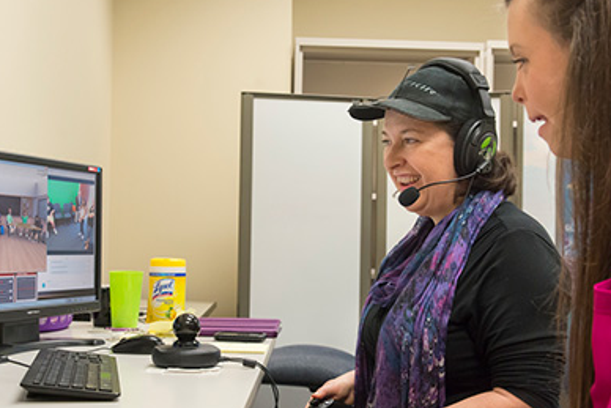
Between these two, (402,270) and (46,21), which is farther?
(46,21)

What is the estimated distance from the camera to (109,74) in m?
3.52

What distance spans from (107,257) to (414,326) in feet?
8.70

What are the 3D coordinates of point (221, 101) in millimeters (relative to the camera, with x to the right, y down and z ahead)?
(-432, -523, 3602)

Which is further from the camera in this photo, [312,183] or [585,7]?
[312,183]

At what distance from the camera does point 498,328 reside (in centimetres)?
108

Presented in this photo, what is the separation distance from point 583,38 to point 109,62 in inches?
124

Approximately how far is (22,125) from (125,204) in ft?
4.32

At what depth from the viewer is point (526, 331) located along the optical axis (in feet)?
3.47

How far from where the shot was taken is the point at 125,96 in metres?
3.59

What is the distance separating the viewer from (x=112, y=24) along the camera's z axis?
357cm

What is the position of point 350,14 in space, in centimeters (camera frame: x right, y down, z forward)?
(26, -109, 410)

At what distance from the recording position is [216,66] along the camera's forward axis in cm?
362

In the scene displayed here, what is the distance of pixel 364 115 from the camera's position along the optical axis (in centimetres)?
150

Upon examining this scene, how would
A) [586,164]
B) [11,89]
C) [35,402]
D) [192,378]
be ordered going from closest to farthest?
1. [586,164]
2. [35,402]
3. [192,378]
4. [11,89]

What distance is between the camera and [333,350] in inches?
104

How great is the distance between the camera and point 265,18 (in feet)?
12.0

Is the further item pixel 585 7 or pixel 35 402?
pixel 35 402

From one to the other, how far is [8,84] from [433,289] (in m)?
1.59

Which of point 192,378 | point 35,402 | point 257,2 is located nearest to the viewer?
point 35,402

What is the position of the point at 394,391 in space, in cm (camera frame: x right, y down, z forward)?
(15, 32, 119)

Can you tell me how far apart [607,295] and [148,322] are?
160 centimetres

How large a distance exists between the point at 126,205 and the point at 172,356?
2.34 meters
